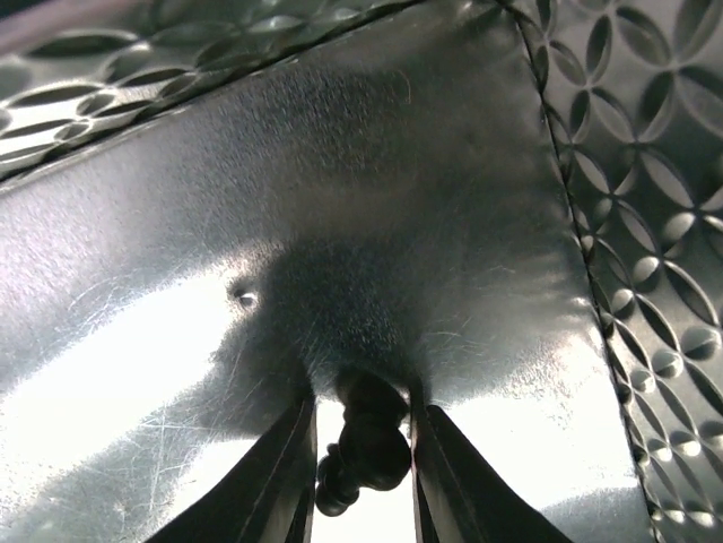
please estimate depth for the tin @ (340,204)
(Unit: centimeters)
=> 8.5 centimeters.
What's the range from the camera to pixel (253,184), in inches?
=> Approximately 3.3 inches.
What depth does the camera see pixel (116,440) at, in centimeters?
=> Close to 9.6 centimeters.
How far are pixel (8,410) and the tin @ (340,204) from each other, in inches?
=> I'd say 3.2 inches.
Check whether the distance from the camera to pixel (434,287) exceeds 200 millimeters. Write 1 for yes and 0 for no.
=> 0
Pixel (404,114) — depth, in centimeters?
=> Close to 8.2 centimeters.
